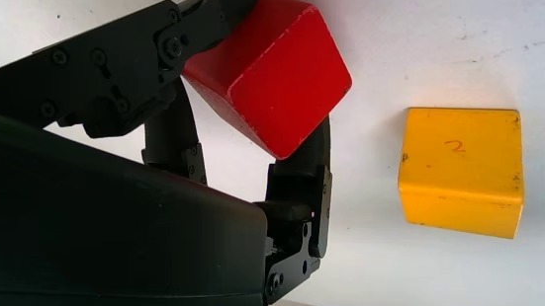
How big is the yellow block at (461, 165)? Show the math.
True span ~ 5.8 cm
Edges: (460, 230), (463, 109)
Span in pixels = sqrt((463 - 460)**2 + (230 - 109)**2) = 121 px
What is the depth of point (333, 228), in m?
0.39
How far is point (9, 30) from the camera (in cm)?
28.4
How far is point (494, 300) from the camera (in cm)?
41.0
